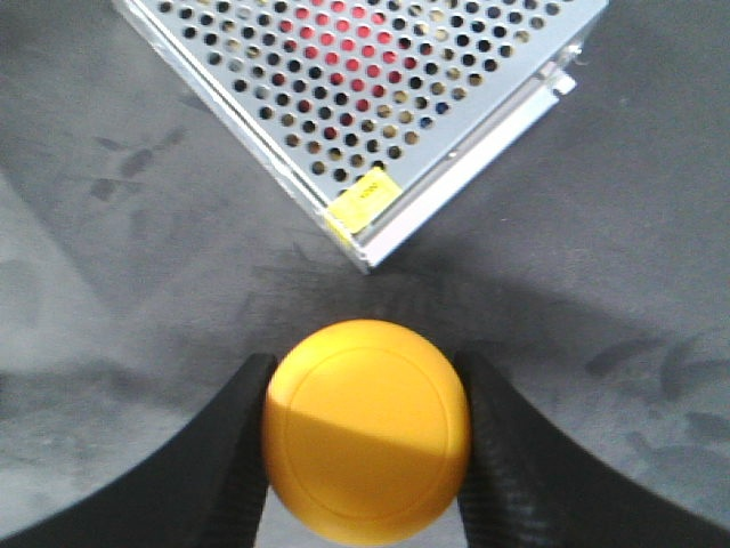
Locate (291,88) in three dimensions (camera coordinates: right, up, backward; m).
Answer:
(-0.022, 0.050, -0.167)

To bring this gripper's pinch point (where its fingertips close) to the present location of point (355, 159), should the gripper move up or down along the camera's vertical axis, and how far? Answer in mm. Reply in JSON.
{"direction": "up", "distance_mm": 59}

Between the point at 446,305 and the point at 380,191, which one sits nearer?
the point at 380,191

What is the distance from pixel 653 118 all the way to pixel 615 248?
0.169 ft

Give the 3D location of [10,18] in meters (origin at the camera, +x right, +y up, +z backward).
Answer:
(-0.135, 0.091, -0.217)

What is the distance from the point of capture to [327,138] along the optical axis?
16.8 centimetres

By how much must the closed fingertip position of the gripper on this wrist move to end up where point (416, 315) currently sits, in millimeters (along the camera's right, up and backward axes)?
(18, 10, -71)

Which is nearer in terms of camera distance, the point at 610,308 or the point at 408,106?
the point at 408,106

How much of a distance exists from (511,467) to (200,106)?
0.571 feet

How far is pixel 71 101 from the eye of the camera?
21.0cm

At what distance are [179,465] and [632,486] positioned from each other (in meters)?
0.059

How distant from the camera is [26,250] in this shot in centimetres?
19.8

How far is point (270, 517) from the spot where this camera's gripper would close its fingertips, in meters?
0.066

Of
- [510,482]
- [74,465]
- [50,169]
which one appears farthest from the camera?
[50,169]

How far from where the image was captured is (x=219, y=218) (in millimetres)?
199

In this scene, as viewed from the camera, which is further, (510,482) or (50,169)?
(50,169)

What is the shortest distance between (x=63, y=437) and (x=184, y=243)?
73 mm

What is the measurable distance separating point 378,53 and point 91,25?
4.73 inches

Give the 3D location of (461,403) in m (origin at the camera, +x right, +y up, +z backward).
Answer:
(0.017, -0.026, -0.099)

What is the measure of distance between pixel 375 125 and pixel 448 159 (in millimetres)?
24

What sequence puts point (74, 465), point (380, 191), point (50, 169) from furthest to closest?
point (50, 169)
point (74, 465)
point (380, 191)

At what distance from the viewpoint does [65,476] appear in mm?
181

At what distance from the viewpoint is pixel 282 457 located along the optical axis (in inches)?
3.10

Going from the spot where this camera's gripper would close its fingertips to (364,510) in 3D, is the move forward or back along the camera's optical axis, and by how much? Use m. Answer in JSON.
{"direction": "back", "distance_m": 0.020}

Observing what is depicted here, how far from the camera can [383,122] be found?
0.545 ft

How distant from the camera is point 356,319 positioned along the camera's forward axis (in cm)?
19.1

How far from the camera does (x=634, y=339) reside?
0.190 meters
